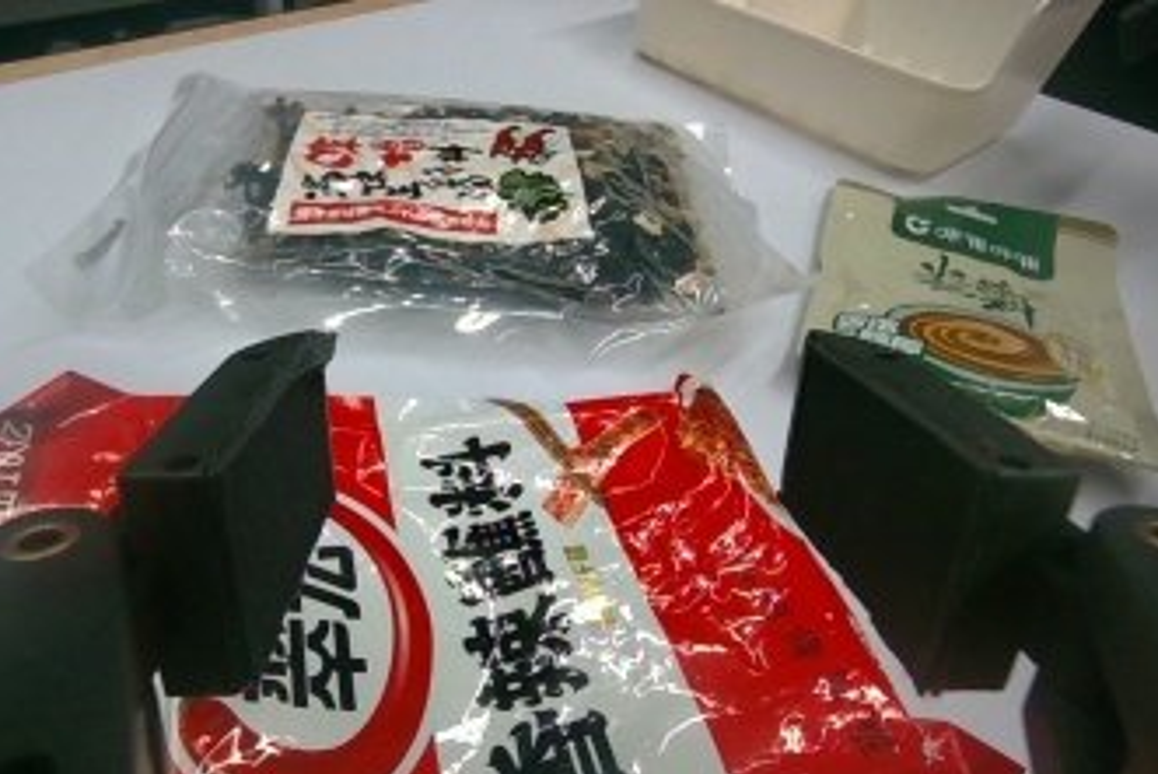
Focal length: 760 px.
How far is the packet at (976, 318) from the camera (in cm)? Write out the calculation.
Actual size ≈ 13.1 cm
Endpoints: (817, 291), (1131, 346)
Size in the image = √((1131 - 817)² + (346 - 291)²) = 319 px
Depth = focal length × actual size / size in the image = 760 × 13.1 / 319 = 31.2 cm
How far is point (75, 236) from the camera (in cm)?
29.2
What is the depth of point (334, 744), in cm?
16.1
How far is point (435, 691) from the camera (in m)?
0.17
